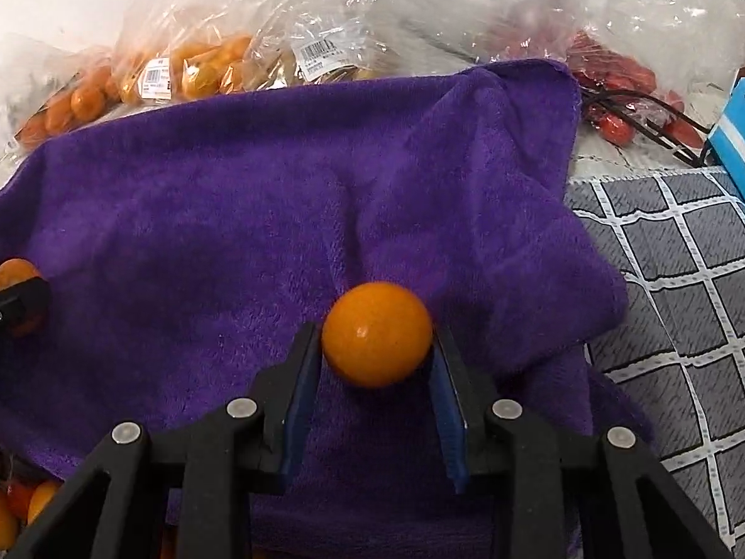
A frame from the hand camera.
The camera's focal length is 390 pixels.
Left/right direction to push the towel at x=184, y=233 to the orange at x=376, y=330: right.
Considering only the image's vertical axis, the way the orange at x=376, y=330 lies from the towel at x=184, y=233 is down.
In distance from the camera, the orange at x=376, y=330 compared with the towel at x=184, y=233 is closer.
